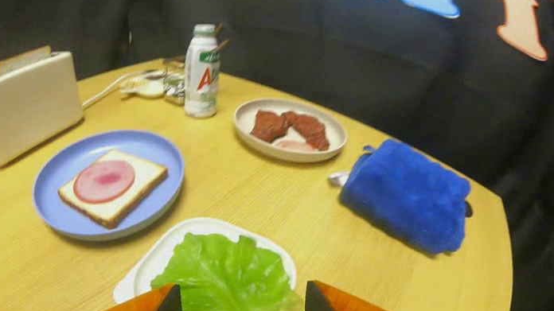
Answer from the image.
### Any idea how far the white bottle at (201, 71) is from the blue plate at (60, 207)? Report lengths in cm.
33 centimeters

### For the small plate at (247, 119) and the white tray at (148, 266), whose distance to the camera is larger?
the small plate

### How much distance separates the camera from the blue plate at (60, 207)? Report lengths in cm.
23 centimeters

### i need the depth for the white bottle at (201, 71)
Report lengths in cm.
42 centimeters

### If I drew a straight line from the fluffy blue cloth at (406, 197) to the round wooden table at (283, 207), how long would it be? Report lengths in cm.
16 centimeters

### The white tray at (148, 266) and the small plate at (247, 119): distance? Report lengths in cm.
35 centimeters

### Please report the distance between the lens and the fluffy blue cloth at (406, 197). Report lengths in cm.
29 centimeters

